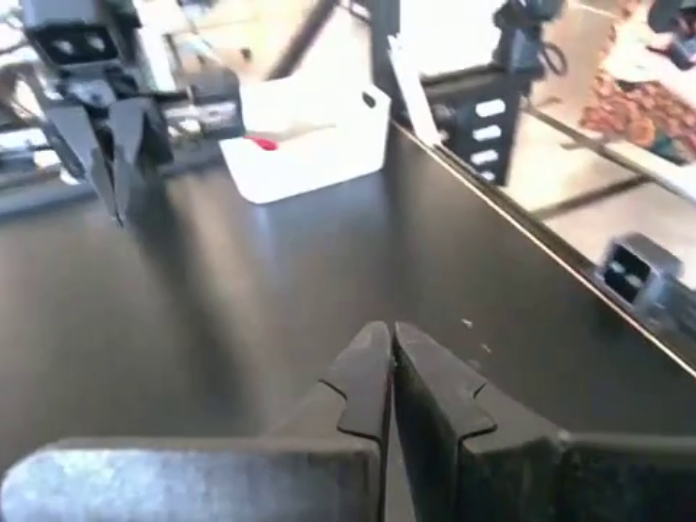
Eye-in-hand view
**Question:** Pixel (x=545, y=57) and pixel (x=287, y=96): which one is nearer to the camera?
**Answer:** pixel (x=287, y=96)

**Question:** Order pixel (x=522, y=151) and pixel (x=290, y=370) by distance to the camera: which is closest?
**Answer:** pixel (x=290, y=370)

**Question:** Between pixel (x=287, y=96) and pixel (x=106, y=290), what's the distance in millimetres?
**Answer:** 326

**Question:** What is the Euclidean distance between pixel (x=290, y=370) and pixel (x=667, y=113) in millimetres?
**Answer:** 1920

